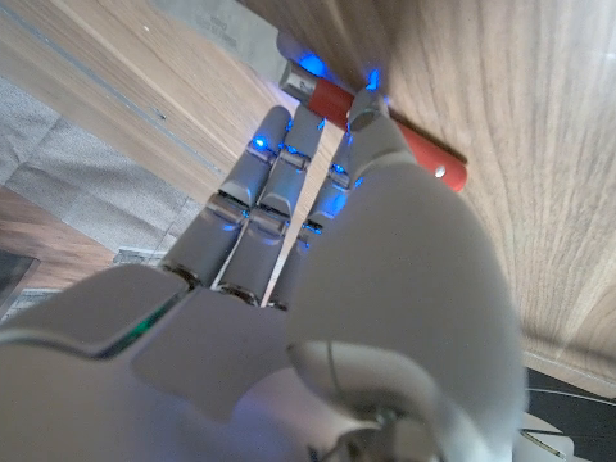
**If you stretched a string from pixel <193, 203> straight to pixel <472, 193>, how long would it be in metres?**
0.305m.

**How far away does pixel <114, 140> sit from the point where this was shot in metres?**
0.262m.

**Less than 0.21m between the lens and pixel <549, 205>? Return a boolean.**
True

